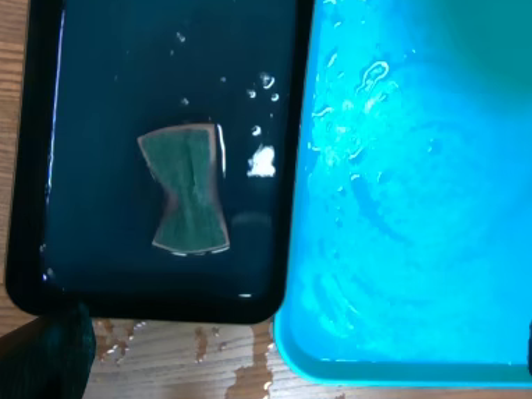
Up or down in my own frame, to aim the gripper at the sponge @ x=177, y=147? down
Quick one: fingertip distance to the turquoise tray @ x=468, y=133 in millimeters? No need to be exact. ~325 mm
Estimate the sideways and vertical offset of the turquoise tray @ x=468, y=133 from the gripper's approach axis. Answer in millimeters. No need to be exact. right 131 mm and down 72 mm
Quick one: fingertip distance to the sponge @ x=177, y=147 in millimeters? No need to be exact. ~247 mm
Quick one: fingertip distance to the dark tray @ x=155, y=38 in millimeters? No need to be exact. ~298 mm
